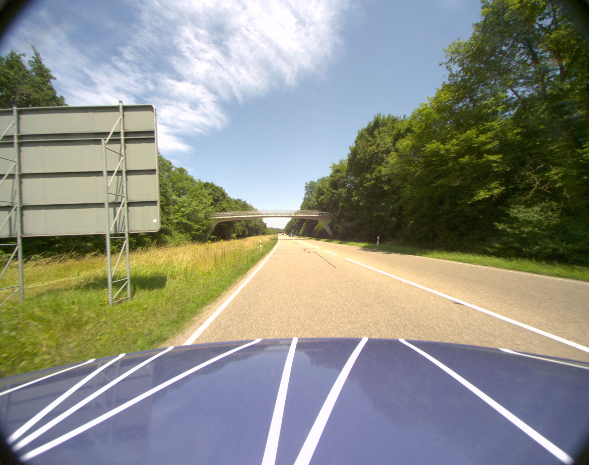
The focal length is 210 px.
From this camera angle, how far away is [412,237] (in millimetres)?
20967

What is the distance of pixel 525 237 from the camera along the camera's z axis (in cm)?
978

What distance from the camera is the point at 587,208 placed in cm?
957

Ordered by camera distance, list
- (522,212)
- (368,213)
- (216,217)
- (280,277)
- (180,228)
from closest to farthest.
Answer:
(280,277)
(522,212)
(368,213)
(180,228)
(216,217)

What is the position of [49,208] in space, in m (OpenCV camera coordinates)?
(-6.00, -0.63, 5.04)

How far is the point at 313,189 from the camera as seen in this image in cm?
7293

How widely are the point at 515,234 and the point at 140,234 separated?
15469mm

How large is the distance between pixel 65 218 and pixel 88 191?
87cm

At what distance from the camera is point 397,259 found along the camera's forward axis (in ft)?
39.3

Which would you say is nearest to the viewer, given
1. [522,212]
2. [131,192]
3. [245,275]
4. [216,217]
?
[131,192]

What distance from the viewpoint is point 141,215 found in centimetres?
505

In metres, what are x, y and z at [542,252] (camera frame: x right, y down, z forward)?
(10.27, 0.72, 8.62)

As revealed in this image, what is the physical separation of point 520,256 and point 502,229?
4.98 ft

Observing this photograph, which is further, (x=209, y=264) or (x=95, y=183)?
(x=209, y=264)

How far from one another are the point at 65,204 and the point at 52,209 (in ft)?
1.16

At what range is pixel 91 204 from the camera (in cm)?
505

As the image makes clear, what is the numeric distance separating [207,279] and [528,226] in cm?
1431

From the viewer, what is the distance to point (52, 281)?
876 cm

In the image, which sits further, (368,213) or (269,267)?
(368,213)

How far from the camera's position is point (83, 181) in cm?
505

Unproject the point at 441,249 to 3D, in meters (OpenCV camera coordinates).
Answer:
(10.82, 1.10, 15.33)

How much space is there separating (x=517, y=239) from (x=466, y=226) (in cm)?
484

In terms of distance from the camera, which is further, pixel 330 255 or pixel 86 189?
pixel 330 255
